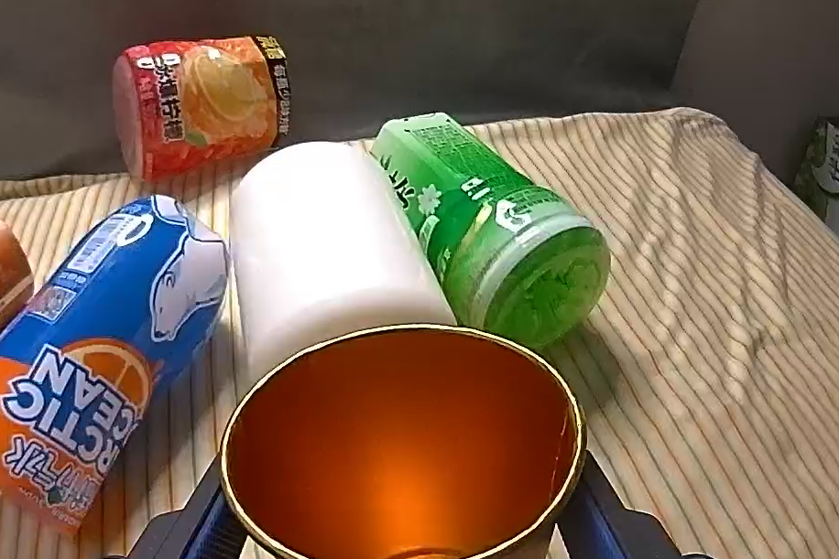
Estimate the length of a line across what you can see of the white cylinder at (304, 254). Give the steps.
Real size ≈ 6.2 cm
Opposite edges: (235, 275), (408, 224)
Apparent size = sqrt((408 - 235)^2 + (275 - 224)^2) = 180 px
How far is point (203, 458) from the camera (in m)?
0.19
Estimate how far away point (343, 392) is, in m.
0.13
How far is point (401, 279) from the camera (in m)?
0.17
